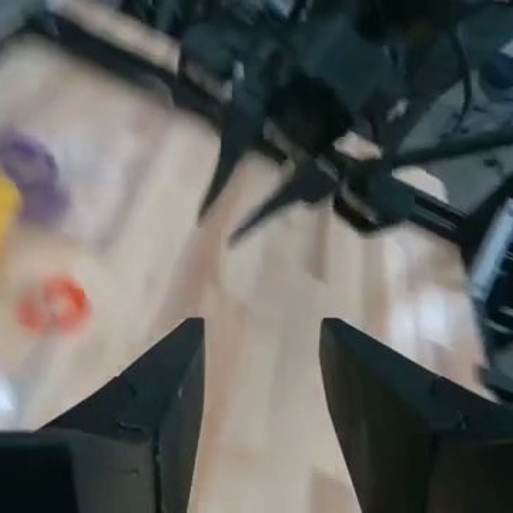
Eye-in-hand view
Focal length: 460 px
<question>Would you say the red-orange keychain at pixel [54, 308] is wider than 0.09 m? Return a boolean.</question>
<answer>false</answer>
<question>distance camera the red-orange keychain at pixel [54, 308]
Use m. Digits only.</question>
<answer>0.396</answer>
